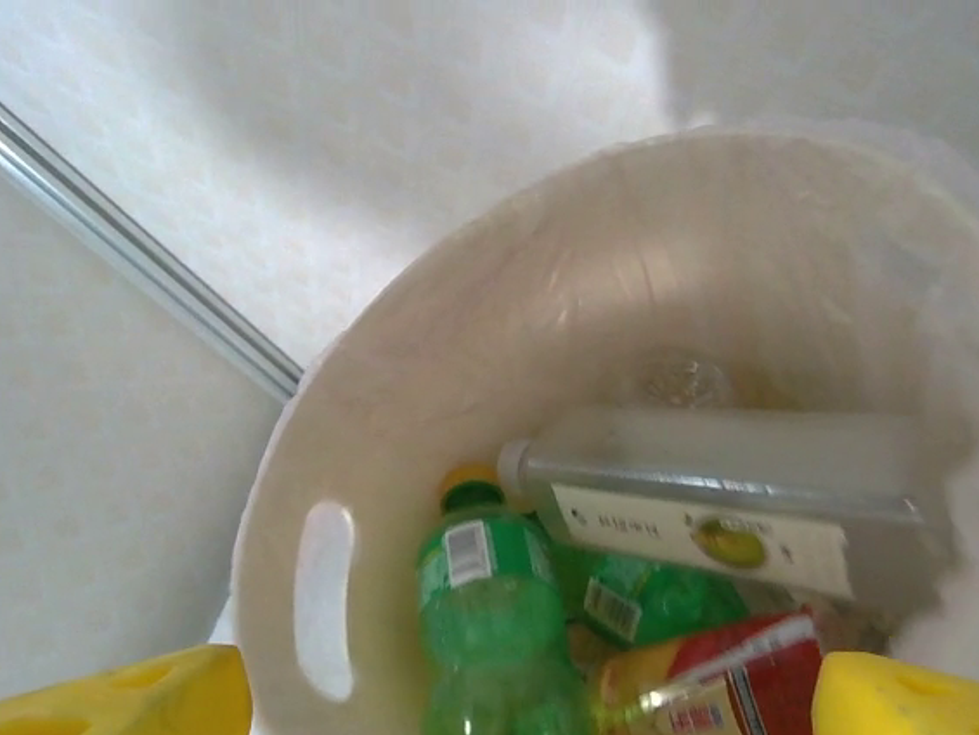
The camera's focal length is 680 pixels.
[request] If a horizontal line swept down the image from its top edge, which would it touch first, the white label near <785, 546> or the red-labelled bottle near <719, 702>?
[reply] The white label
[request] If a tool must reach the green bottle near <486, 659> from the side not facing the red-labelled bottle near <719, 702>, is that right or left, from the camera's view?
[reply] Left
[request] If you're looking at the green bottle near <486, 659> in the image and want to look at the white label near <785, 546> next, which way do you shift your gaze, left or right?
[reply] Right
